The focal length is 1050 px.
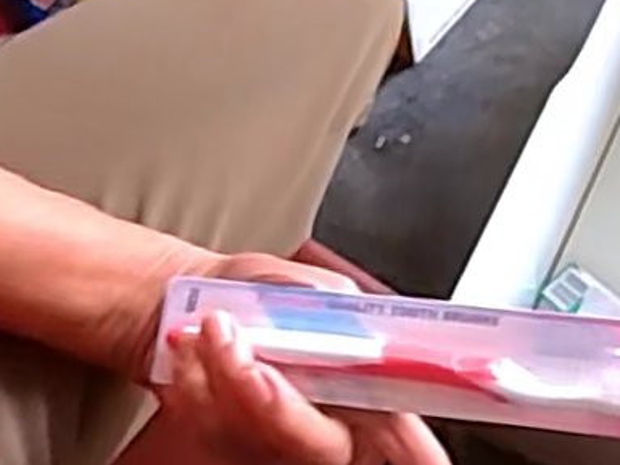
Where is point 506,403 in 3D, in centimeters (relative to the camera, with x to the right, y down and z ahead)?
(7.1, 6.1, 37.6)

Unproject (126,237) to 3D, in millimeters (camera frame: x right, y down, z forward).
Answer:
(-72, 1, 427)

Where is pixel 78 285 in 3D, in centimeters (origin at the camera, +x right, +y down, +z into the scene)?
(-8.6, 1.9, 40.9)

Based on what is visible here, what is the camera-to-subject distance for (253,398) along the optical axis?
367mm

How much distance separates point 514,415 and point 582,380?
0.03 meters

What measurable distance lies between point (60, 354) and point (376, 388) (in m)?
0.13

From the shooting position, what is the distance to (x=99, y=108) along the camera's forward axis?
0.48 metres

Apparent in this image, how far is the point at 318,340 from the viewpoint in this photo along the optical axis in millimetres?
390

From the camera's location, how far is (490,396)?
1.238ft

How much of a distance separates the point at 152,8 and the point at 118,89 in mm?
45

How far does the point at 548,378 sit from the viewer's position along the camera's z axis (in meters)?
0.37

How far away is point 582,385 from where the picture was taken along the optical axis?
0.37 m

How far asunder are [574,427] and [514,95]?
599 millimetres

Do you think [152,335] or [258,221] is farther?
[258,221]

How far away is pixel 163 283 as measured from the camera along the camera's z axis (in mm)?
420

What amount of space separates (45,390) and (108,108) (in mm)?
127

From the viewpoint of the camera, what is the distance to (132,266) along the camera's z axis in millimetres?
418

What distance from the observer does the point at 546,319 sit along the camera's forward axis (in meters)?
0.38

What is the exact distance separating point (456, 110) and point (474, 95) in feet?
0.07
